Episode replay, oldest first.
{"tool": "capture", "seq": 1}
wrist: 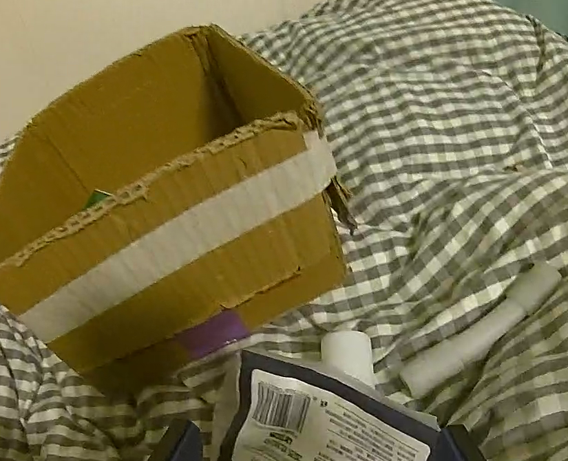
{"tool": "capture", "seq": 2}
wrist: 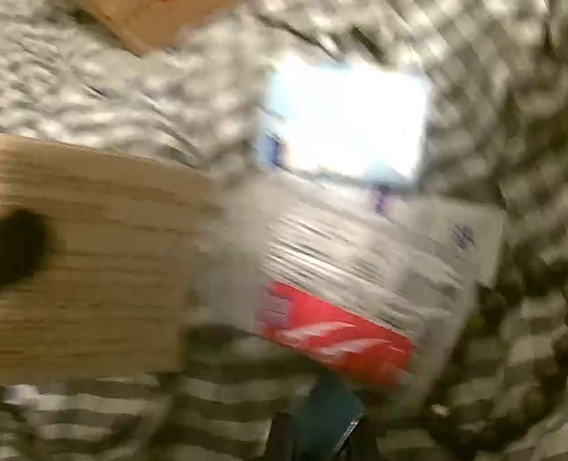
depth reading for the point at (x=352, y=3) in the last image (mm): 223
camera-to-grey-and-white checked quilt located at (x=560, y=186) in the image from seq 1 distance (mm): 257
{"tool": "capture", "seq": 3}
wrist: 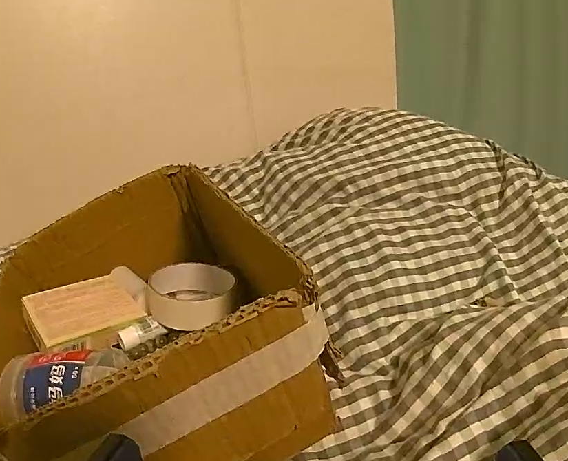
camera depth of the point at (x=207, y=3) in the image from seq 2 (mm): 235
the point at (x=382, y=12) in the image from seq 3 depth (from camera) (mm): 588
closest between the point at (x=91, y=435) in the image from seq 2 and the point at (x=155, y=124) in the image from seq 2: point at (x=91, y=435) in the image from seq 2
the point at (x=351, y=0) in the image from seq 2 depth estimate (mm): 224
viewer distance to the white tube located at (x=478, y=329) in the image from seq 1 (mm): 229
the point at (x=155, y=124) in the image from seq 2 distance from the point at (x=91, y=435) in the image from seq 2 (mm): 150
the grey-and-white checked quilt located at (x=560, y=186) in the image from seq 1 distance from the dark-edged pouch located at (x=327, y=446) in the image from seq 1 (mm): 237
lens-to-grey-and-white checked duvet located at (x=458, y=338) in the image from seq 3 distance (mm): 295
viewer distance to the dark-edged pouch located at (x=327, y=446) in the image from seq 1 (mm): 182
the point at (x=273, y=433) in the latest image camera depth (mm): 240
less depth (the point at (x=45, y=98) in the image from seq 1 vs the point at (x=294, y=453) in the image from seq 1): point at (x=294, y=453) in the image from seq 1
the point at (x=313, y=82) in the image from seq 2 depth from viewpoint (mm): 199
